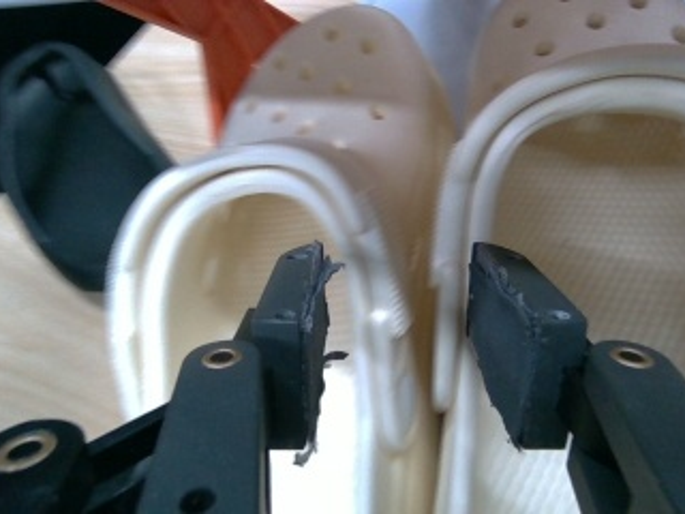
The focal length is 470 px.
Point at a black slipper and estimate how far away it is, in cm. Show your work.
Pixel: (80, 157)
Endpoints: (16, 205), (136, 118)
Size in the image = √((136 - 16)² + (205 - 118)²) = 148 px
Physical size ≈ 9.2 cm
Depth = focal length · physical size / size in the image = 470 · 9.2 / 148 = 29.2 cm
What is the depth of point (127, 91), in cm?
39.0
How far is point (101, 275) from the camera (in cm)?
24.7
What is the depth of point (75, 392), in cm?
24.1
